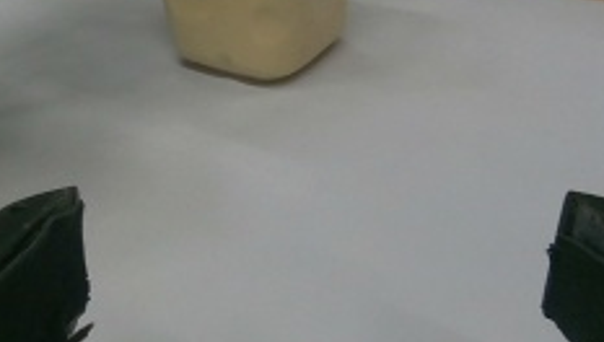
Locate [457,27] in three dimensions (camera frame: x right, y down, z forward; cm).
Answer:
(9.3, -8.7, 35.3)

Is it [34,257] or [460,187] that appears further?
[460,187]

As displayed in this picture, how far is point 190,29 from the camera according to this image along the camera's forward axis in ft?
0.97

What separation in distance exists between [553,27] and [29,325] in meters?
0.35

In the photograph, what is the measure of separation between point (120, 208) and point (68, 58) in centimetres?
15.6

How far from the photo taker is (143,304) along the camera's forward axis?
185 millimetres

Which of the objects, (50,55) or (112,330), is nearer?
(112,330)

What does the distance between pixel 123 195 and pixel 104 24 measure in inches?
7.60

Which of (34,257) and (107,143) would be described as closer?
(34,257)

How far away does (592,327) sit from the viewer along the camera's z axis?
0.09m

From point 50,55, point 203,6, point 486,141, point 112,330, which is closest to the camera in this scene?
point 112,330

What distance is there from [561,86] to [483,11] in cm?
10.0

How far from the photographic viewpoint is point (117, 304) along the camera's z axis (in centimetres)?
18.5

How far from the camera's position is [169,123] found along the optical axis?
0.899ft

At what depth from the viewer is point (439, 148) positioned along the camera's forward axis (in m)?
0.25

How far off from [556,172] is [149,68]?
0.22m

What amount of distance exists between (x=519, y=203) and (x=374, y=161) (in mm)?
60

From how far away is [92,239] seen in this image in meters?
0.21

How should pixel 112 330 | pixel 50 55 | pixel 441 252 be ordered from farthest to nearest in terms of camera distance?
1. pixel 50 55
2. pixel 441 252
3. pixel 112 330

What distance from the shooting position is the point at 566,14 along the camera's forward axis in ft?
1.19

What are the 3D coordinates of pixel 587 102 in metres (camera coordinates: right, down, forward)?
(0.135, -0.032, 0.279)

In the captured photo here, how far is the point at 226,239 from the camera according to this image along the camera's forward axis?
0.21 m

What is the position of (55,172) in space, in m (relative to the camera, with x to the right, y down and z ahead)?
(-0.111, 0.001, 0.245)
